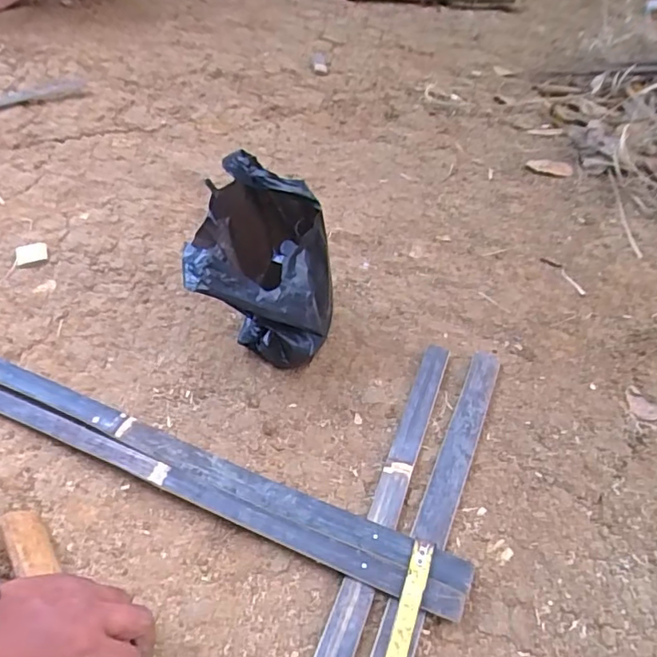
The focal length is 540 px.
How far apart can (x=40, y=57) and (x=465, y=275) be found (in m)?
1.177

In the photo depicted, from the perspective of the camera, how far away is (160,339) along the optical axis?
0.675 m

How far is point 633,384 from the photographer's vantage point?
642 mm

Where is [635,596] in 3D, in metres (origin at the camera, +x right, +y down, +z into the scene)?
(0.271, 0.236, 0.478)

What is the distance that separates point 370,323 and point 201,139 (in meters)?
0.588

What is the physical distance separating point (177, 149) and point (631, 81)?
3.131ft

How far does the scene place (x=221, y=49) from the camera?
59.55 inches

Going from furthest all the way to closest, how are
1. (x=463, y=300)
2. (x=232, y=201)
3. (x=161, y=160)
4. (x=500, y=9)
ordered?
(x=500, y=9) > (x=161, y=160) > (x=463, y=300) > (x=232, y=201)

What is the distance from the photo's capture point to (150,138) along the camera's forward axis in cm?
106.9

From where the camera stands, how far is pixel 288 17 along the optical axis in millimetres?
1627

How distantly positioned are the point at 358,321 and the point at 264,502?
276 mm

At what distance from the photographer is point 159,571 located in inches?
19.27

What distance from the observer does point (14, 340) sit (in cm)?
66.9

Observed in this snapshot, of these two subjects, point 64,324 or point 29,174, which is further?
point 29,174

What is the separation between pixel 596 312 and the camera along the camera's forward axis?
0.712 m

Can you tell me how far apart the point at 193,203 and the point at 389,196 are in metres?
0.326

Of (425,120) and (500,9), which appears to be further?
(500,9)

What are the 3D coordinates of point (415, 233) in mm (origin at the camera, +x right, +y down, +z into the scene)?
(134, -146, 837)

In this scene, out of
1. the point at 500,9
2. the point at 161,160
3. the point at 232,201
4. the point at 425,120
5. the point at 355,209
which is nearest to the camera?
the point at 232,201

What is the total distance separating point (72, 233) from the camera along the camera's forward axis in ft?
2.659

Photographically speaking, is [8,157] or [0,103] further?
[0,103]

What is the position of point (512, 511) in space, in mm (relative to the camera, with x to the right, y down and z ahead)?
(180, 179, 529)

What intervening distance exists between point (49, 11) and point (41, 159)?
94.4cm
